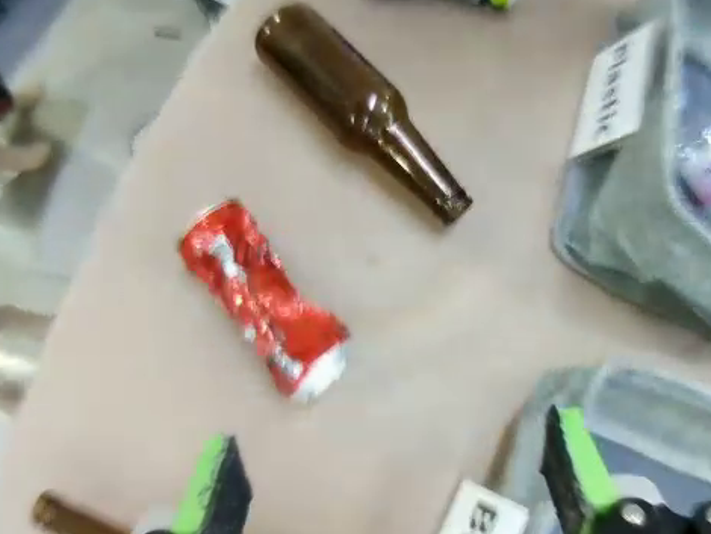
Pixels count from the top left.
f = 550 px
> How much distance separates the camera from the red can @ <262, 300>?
Somewhere near 0.319 metres.
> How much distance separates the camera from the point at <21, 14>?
Somewhere near 1.470 metres.
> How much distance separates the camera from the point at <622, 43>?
Somewhere near 0.382 metres.
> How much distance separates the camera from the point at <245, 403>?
Somewhere near 0.340 metres.
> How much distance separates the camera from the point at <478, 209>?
Somewhere near 0.379 metres.
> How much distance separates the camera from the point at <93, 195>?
Somewhere near 1.344 metres.
